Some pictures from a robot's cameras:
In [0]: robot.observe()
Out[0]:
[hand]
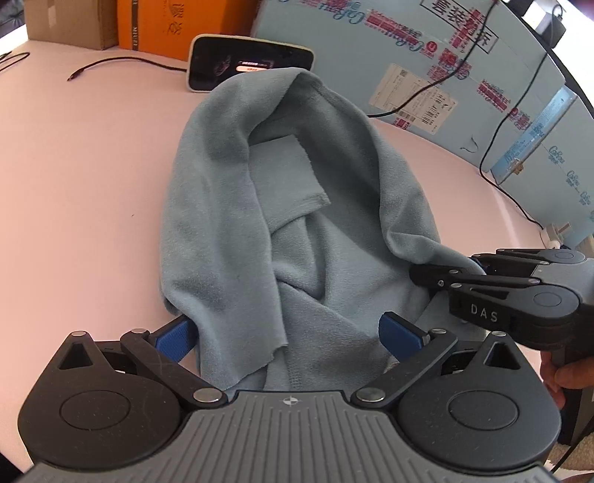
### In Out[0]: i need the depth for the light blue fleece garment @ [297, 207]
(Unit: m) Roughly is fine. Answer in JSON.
{"estimate_m": 0.18}

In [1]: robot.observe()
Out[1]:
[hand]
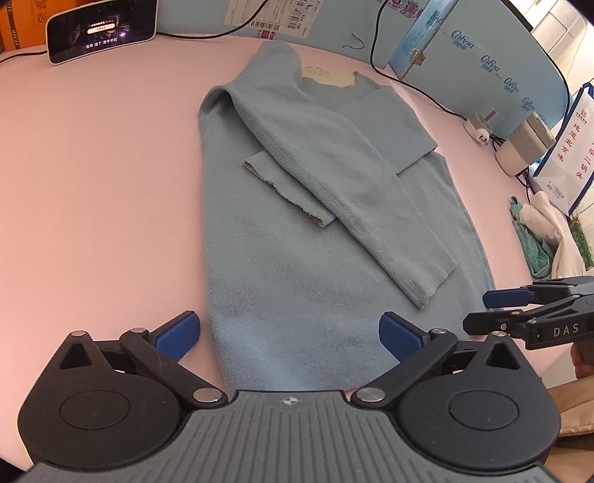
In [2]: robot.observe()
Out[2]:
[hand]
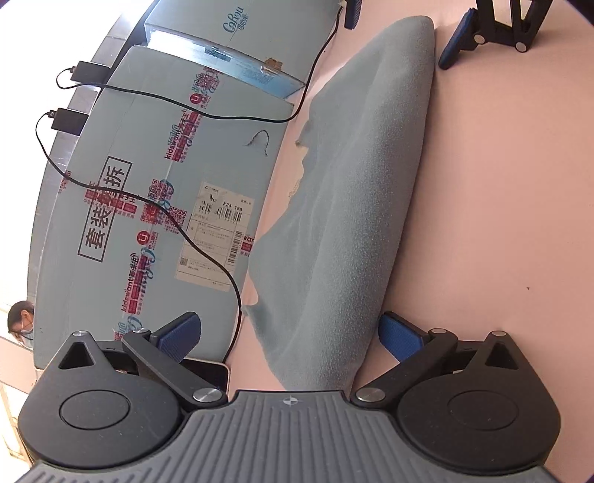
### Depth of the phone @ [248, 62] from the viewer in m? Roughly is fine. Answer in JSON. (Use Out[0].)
{"estimate_m": 0.27}

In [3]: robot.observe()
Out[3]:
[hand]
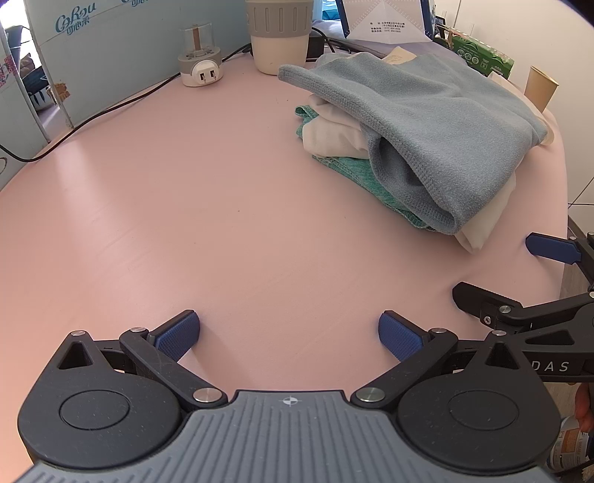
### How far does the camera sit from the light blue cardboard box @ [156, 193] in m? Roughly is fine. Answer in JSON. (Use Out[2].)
{"estimate_m": 0.31}

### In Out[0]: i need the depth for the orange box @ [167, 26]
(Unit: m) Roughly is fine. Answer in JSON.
{"estimate_m": 0.27}

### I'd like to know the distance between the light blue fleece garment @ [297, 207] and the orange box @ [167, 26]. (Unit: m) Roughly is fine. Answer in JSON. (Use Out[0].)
{"estimate_m": 0.35}

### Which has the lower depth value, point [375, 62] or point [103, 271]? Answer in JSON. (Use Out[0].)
{"estimate": "point [103, 271]"}

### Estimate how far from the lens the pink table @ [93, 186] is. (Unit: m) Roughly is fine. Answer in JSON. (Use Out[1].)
{"estimate_m": 0.16}

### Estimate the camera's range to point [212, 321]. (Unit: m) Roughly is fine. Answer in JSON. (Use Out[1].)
{"estimate_m": 0.14}

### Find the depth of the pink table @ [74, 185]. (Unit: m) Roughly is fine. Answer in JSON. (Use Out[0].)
{"estimate_m": 0.17}

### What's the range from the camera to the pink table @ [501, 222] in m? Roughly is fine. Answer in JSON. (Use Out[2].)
{"estimate_m": 0.10}

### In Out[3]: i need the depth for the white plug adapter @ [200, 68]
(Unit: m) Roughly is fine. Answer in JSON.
{"estimate_m": 0.26}

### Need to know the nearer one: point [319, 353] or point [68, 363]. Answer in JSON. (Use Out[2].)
{"estimate": "point [68, 363]"}

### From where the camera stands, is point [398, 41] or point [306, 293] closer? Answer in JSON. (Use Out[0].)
{"estimate": "point [306, 293]"}

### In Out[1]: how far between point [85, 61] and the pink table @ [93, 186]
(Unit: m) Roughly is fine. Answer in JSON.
{"estimate_m": 0.22}

